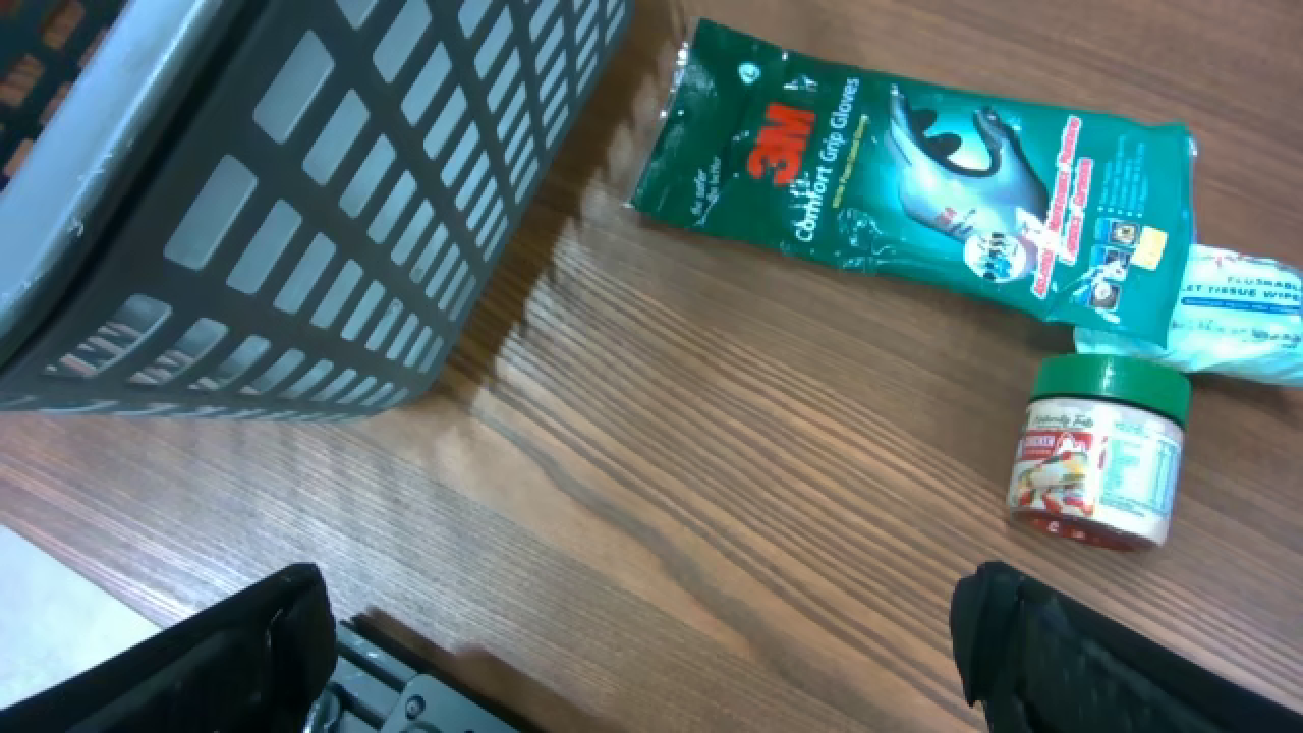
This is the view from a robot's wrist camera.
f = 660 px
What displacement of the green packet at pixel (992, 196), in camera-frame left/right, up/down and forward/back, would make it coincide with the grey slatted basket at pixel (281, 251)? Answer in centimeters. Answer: Left: 29.5 centimeters, down: 6.4 centimeters, back: 18.5 centimeters.
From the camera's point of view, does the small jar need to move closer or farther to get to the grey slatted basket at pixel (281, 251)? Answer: Closer.
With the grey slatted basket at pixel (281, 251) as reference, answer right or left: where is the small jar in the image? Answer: Right.
